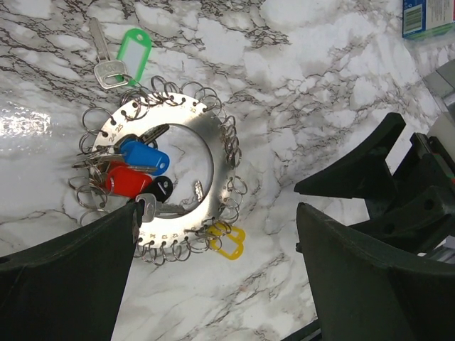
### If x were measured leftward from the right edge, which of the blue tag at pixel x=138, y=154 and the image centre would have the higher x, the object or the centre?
the object

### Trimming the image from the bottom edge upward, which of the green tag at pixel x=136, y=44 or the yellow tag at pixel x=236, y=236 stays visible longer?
the green tag

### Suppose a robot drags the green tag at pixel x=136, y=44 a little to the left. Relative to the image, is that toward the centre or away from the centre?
away from the centre

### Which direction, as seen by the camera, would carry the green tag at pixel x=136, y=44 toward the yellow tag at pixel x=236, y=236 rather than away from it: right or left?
right

